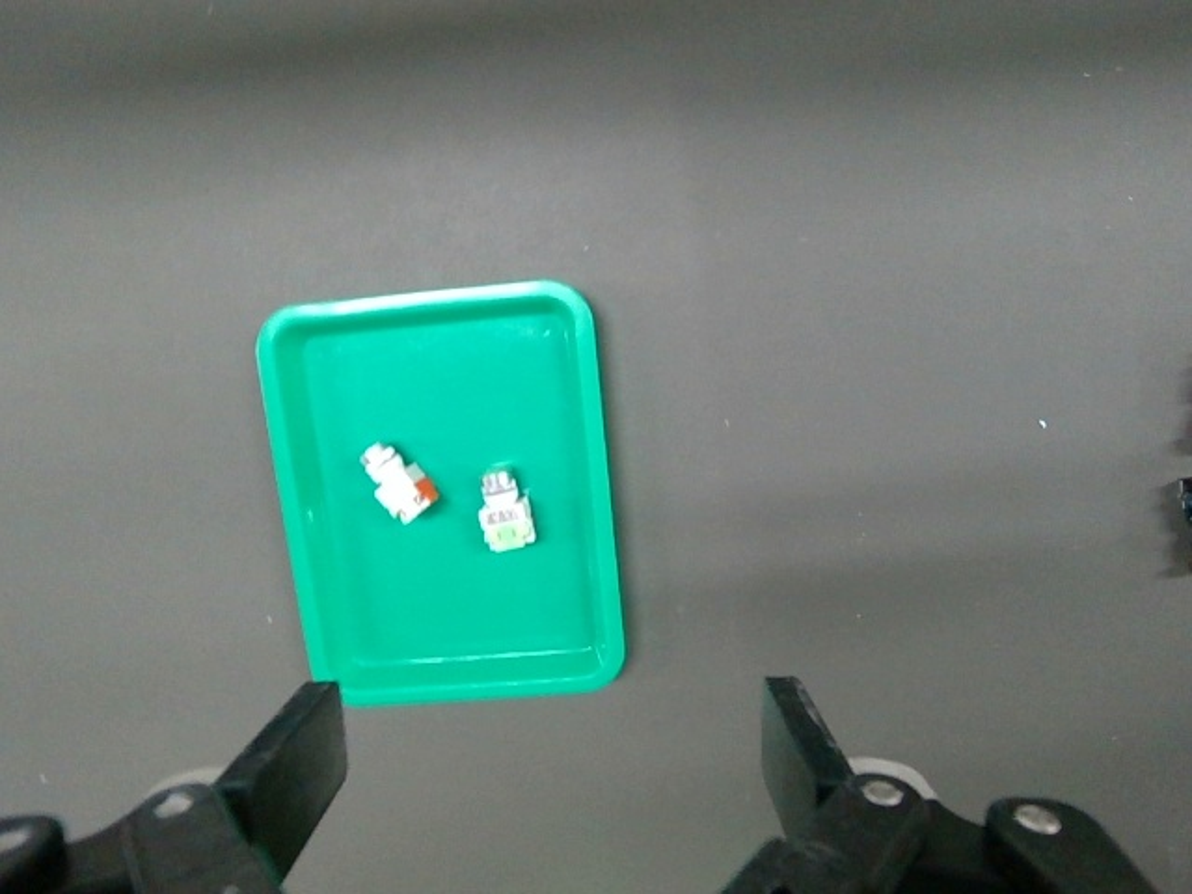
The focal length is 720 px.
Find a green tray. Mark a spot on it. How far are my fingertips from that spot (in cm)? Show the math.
Where the fingertips would meet: pixel (556, 727), depth ≈ 16.4 cm
Green tray: pixel (477, 380), depth ≈ 58.2 cm
Forward = object depth - fingertip depth = 58.2 - 16.4 = 41.8 cm
Right of the fingertips ≈ -8.9 cm
Down from the fingertips ≈ -12.2 cm
Total distance = sqrt(forward^2 + right^2 + down^2) = sqrt(41.8^2 + (-8.9)^2 + (-12.2)^2) = 44.4 cm
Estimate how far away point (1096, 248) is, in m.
0.542
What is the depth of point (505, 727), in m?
0.633
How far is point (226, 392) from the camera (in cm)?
59.3
